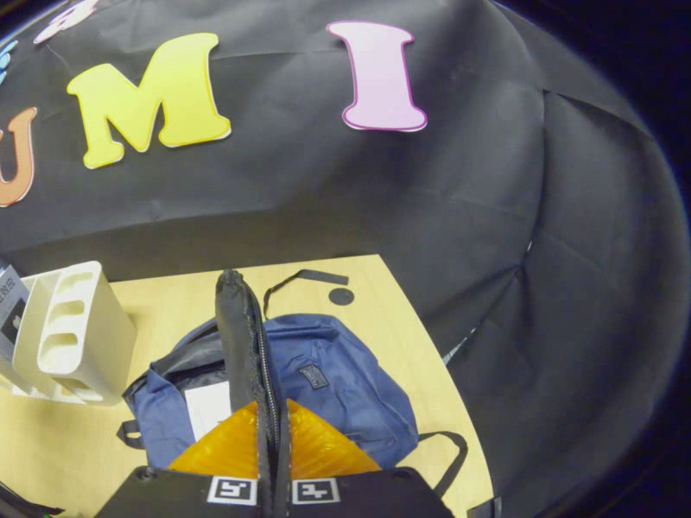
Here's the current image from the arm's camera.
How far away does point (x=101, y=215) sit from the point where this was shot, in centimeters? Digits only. 50.4
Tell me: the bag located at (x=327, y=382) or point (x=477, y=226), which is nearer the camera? bag located at (x=327, y=382)
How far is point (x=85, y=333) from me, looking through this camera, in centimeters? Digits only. 27.6
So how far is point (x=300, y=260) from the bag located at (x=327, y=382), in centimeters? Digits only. 41.0
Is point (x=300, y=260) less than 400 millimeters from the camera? no
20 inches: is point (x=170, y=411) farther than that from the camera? no
